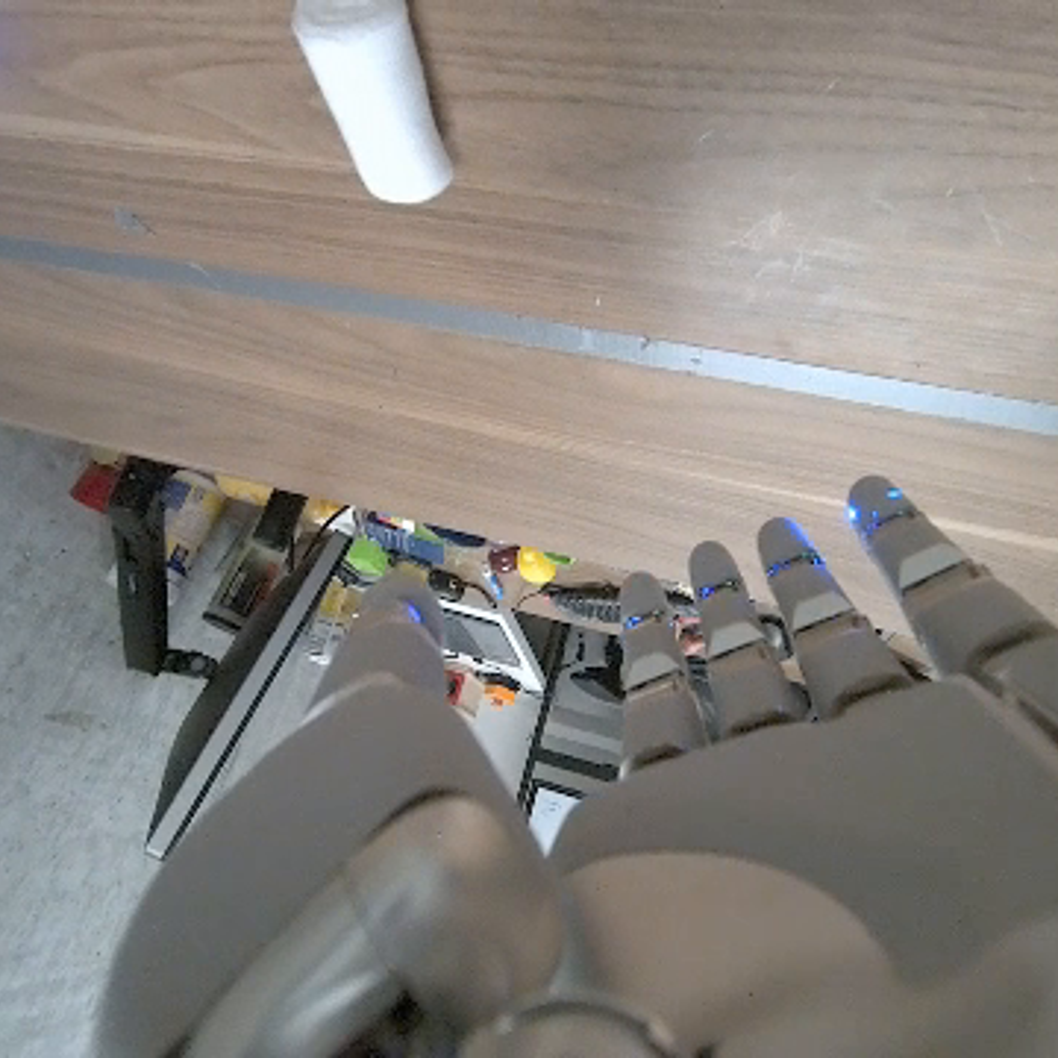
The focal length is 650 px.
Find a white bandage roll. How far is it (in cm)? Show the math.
Position in the image: (392, 148)
Edges: (329, 110), (425, 82)
Apparent size = sqrt((425 - 329)^2 + (110 - 82)^2) = 100 px
Real size ≈ 3.3 cm
Distance = focal length * real size / apparent size = 650 * 3.3 / 100 = 21.4 cm
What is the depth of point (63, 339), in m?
0.466
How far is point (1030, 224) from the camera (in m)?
0.216
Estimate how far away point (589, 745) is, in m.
2.031
